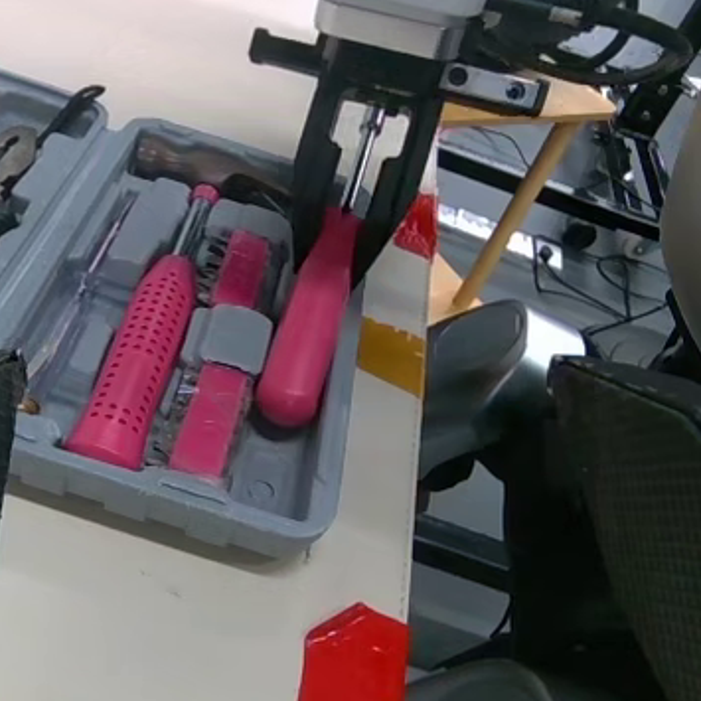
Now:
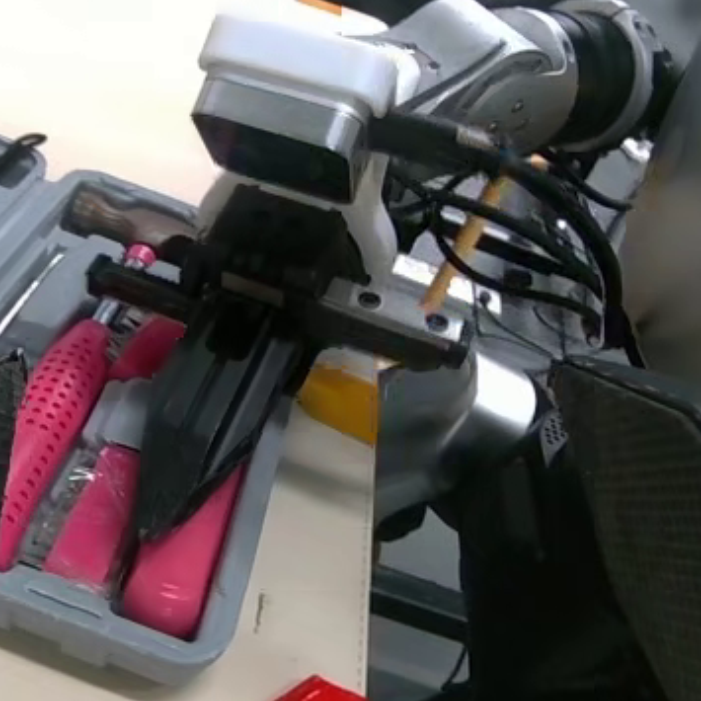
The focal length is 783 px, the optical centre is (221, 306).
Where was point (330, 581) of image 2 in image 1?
[376, 517]
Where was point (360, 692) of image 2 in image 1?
[402, 619]
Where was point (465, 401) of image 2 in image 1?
[513, 356]
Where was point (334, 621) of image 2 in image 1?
[379, 552]
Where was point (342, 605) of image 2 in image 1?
[392, 535]
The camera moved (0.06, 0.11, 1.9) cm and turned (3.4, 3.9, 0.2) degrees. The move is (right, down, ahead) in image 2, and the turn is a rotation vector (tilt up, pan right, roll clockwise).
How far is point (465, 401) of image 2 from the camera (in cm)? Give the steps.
Match in image 1: (513, 356)
Lens distortion: small
Corrected for the turn = (513, 356) rotated by (-3.4, -3.9, -0.2) degrees = (455, 400)
Disparity in x = 455 - 465 = -10 px
Pixels from centre = 455 - 221 = 234 px
Depth = (focal length × move right - pixels from centre × move ahead) / disparity = (783 × 0.06 - 234 × 1.9) / (-10) = (46.98 - 444.6) / (-10) = -397.62 / (-10) = 39.8 cm
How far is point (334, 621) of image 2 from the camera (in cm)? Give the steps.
Match in image 1: (379, 552)
Lens distortion: small
Corrected for the turn = (379, 552) rotated by (-3.4, -3.9, -0.2) degrees = (328, 600)
Disparity in y = 600 - 621 = -21 px
Pixels from centre = 600 - 306 = 294 px
Depth = (focal length × move down - pixels from centre × move ahead) / disparity = (783 × 0.11 - 294 × 1.9) / (-21) = (86.13 - 558.6) / (-21) = -472.47 / (-21) = 22.5 cm
